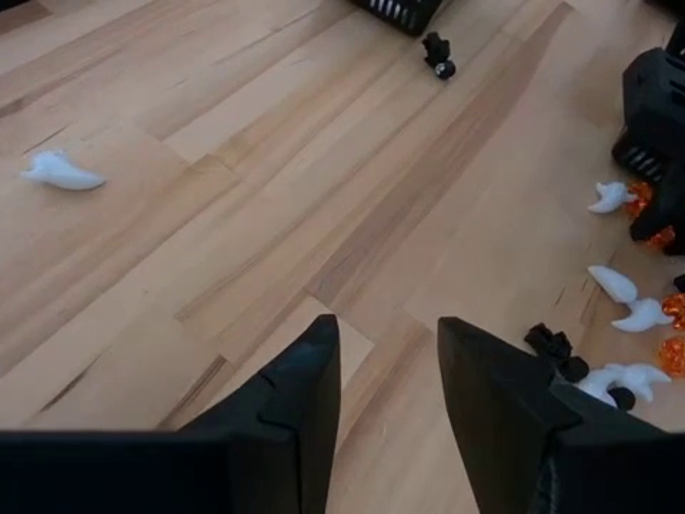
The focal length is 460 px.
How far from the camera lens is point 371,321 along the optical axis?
0.773 ft

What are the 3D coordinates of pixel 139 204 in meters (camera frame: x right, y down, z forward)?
(-0.104, -0.027, 0.240)

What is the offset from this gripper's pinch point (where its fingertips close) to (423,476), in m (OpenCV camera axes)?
(0.023, 0.078, 0.095)

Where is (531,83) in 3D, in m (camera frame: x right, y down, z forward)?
(0.153, -0.140, 0.367)

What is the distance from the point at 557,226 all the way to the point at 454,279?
92mm

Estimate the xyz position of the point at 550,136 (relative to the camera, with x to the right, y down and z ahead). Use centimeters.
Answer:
(15.5, -9.0, 34.0)

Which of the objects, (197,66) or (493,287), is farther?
(197,66)

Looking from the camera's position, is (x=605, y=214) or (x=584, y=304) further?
(x=605, y=214)

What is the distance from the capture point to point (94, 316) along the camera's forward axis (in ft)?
0.682

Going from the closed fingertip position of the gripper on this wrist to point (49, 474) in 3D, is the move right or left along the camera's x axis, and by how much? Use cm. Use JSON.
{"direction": "left", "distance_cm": 3.6}

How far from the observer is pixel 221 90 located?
0.290 m

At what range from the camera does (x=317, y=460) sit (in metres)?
0.076

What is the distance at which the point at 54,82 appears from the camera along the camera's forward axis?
0.871 feet

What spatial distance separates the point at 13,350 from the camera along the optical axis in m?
0.194

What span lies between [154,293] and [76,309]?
0.108ft

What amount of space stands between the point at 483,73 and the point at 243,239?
0.241 metres

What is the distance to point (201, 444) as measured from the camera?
3.5 centimetres

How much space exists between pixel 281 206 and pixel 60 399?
0.447ft

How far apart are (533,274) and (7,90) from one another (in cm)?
31.3

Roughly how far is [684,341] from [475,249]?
133 millimetres

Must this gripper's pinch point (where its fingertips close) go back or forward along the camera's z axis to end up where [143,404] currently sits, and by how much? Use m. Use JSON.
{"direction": "forward", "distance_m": 0.086}

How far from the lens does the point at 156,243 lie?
0.759ft

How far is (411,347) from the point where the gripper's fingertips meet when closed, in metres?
0.129

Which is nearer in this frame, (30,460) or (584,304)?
(30,460)

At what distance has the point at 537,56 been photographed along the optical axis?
389 millimetres

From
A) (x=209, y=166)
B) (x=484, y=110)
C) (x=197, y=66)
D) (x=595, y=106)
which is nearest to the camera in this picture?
(x=209, y=166)

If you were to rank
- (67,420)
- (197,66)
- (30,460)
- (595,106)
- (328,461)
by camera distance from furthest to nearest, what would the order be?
(595,106) → (197,66) → (67,420) → (328,461) → (30,460)
